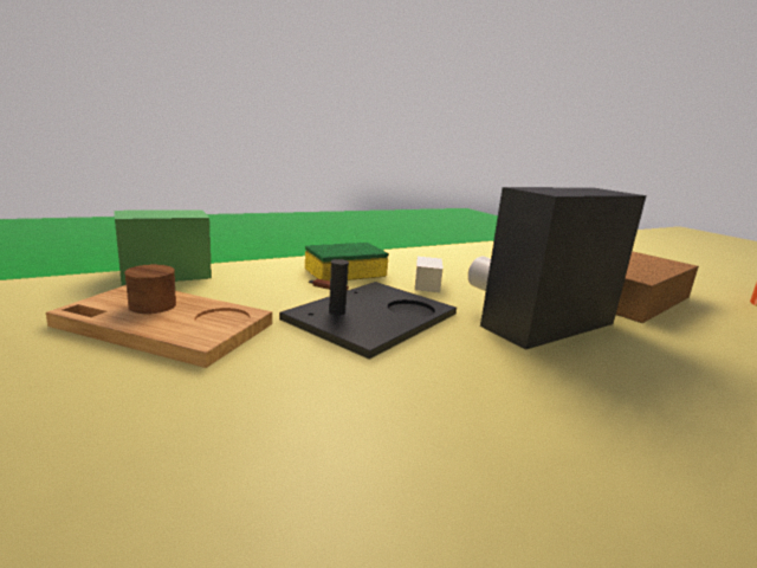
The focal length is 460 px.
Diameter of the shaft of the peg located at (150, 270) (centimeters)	3.8 centimetres
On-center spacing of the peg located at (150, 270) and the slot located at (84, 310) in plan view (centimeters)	5.1 centimetres
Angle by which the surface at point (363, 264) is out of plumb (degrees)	1°
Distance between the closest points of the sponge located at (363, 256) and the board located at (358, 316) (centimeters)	3.2 centimetres
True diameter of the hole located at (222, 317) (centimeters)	4.5 centimetres
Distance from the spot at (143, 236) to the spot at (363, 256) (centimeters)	23.9 centimetres
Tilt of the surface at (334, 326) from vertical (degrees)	90°
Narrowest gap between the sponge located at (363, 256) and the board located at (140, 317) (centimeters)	13.0 centimetres
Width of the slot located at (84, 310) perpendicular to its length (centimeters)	1.6 centimetres
